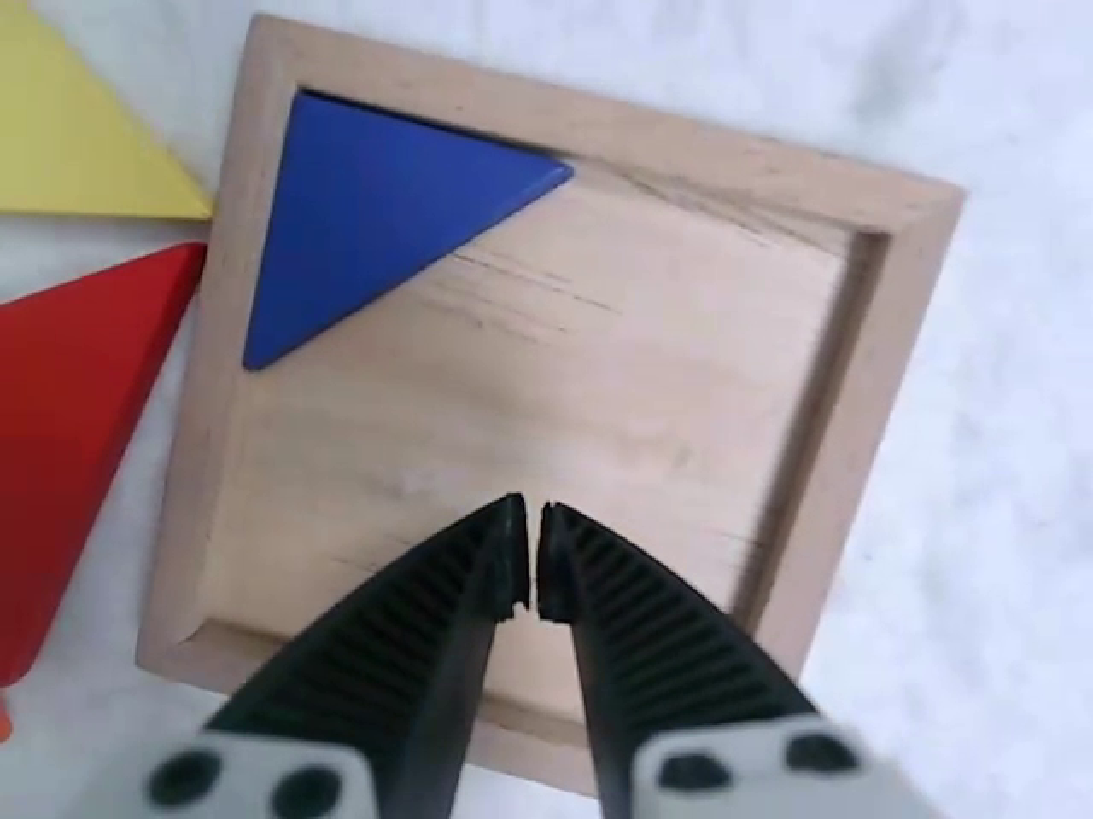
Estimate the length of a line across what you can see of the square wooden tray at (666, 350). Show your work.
Real span ≈ 12.4 cm
Edges: (194, 340), (856, 504)
Span in pixels = sqrt((856 - 194)^2 + (504 - 340)^2) = 682 px
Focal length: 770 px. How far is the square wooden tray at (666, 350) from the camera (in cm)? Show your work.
Depth = focal length * real span / span in pixels = 770 * 12.4 / 682 = 14.0 cm
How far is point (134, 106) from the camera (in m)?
0.134
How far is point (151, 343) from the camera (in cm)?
13.8
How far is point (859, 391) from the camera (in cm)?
13.7
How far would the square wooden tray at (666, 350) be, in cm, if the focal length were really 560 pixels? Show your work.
Depth = focal length * real span / span in pixels = 560 * 12.4 / 682 = 10.2 cm
